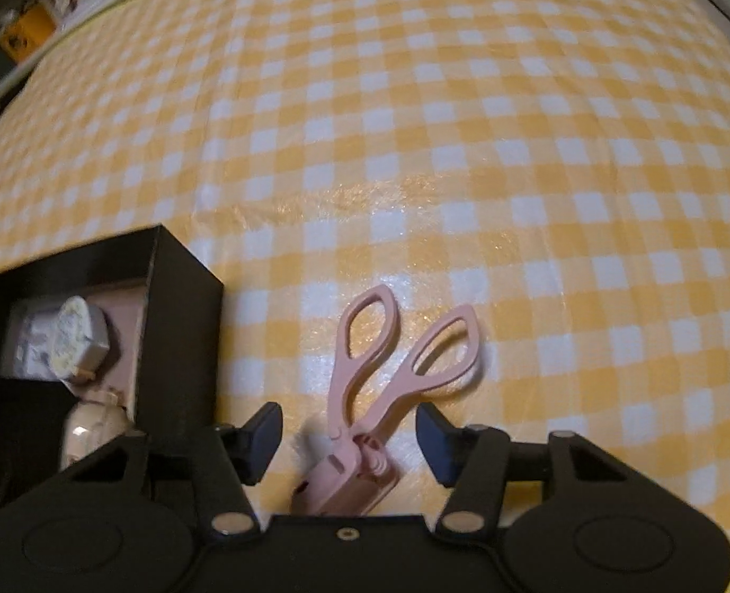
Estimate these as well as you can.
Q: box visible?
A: Yes
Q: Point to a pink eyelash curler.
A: (345, 381)
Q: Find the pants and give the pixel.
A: I can't see the pants here.
